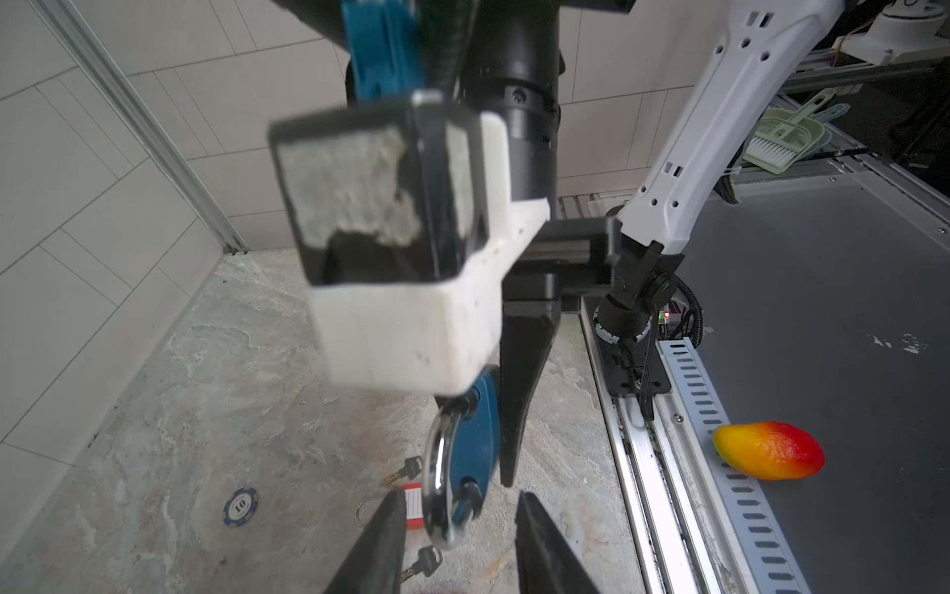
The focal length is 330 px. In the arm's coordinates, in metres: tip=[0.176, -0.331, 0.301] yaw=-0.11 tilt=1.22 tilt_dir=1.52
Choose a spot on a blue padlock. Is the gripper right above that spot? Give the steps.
Blue padlock: pixel (475, 442)
Spot straight below the gripper: (455, 507)
Offset right in the picture ≈ 0.004 m
Offset up in the picture ≈ 0.024 m
Picture right, in the arm's axes = (cos(yaw), sin(yaw)) = (cos(-0.11), sin(-0.11)) = (0.994, -0.110)
Picture up, in the arm's axes = (-sin(yaw), cos(yaw)) = (0.110, 0.994)
Move = offset right × picture right + offset up × picture up = 0.004 × (0.994, -0.110) + 0.024 × (0.110, 0.994) = (0.007, 0.023) m
Goal = tip + move = (0.176, -0.331) + (0.007, 0.023) = (0.183, -0.308) m
Distance to move = √(0.007² + 0.023²) = 0.024 m
Lined up (within 0.02 m)? 0.024 ≥ 0.02, so no
